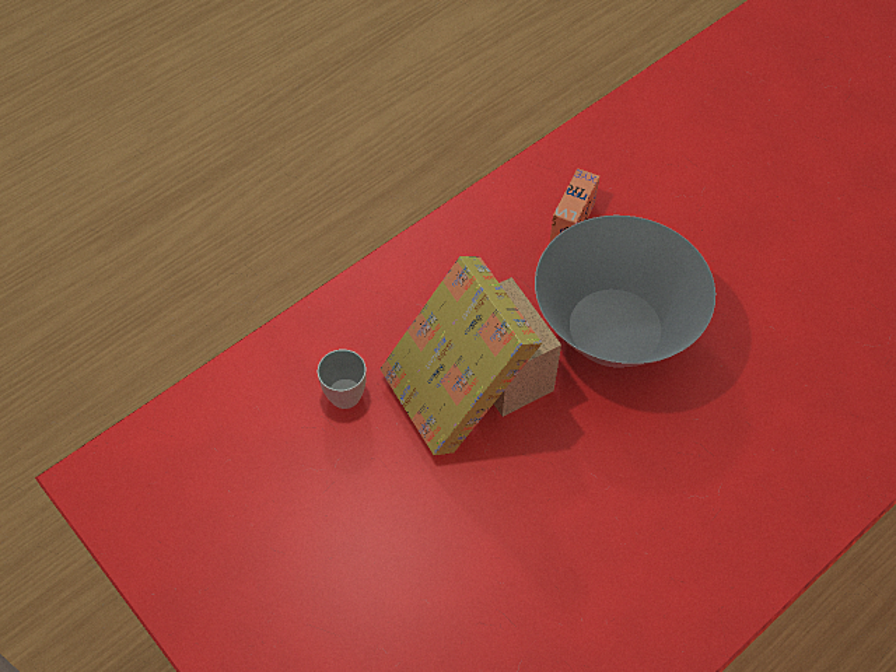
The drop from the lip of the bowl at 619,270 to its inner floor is 7 cm.
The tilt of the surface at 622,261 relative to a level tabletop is 61 degrees.
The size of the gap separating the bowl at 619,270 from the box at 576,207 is 3 cm.
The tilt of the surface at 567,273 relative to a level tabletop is 61 degrees.
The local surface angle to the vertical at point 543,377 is 0 degrees.
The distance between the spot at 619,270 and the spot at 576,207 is 8 cm.
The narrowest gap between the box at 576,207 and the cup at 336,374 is 26 cm.
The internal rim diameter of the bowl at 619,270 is 17 cm.
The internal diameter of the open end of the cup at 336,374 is 4 cm.
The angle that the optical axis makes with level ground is 58 degrees.
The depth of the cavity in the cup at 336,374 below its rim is 4 cm.
